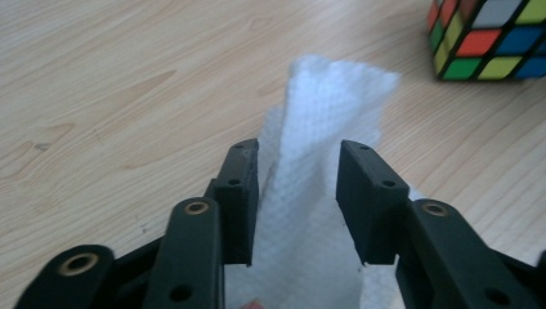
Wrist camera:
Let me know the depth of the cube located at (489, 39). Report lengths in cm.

14.2

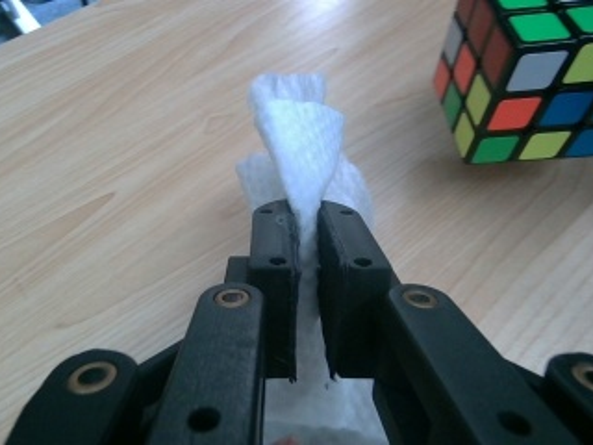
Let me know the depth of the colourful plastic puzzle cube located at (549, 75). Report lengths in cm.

14.1

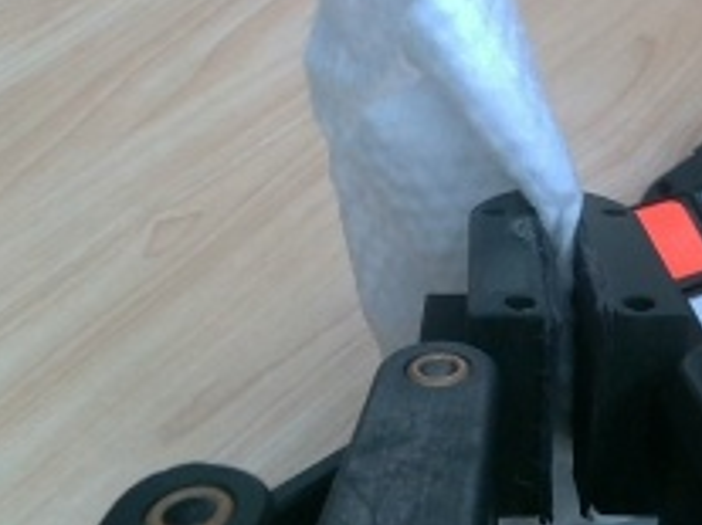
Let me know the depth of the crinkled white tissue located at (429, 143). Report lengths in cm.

10.0

